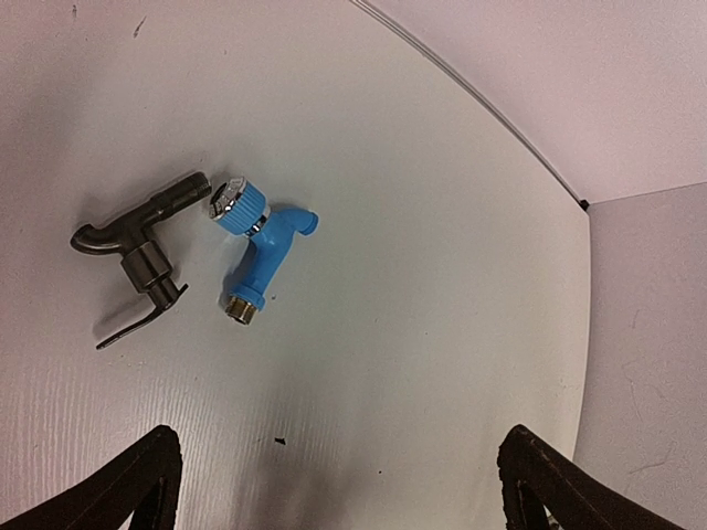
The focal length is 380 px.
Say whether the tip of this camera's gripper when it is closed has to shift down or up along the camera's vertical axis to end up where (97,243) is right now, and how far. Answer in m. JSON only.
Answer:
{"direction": "up", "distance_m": 0.061}

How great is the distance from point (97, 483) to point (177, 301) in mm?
206

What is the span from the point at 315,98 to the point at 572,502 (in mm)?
364

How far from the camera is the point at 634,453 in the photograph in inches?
22.25

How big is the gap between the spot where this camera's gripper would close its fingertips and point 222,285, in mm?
205

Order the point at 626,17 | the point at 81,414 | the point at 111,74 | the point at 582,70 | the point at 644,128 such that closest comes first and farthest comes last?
the point at 81,414, the point at 111,74, the point at 626,17, the point at 582,70, the point at 644,128

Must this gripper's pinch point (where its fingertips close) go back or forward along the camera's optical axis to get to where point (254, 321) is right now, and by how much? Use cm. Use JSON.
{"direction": "forward", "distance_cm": 19.2}

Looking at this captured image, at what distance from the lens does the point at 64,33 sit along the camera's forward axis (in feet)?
0.679

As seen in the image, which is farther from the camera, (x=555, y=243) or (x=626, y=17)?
(x=555, y=243)

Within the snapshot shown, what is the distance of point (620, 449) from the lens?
59.3 centimetres

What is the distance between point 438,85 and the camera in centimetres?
47.3

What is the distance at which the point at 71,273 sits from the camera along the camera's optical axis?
0.208m

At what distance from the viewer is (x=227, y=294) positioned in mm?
276

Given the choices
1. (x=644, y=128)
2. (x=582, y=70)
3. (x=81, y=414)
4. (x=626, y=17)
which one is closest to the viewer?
(x=81, y=414)

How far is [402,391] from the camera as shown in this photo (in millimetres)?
369

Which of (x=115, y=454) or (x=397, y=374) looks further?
(x=397, y=374)

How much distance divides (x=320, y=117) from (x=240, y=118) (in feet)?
0.278

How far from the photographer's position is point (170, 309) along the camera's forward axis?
249 mm

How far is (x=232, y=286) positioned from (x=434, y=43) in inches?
18.22

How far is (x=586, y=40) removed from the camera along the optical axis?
406 mm

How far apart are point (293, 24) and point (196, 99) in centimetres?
15.0

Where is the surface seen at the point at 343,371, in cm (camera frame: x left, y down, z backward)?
(0.1, 10.2, -32.9)

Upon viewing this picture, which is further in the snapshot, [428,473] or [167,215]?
[428,473]

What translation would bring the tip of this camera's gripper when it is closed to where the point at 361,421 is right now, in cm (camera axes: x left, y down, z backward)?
(-1.6, 10.3, -24.1)

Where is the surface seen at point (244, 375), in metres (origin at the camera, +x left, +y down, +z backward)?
(0.077, 0.091, -0.275)

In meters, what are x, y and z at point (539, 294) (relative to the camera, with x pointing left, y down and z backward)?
(-0.330, 0.061, -0.576)

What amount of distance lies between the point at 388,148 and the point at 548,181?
1.456 feet
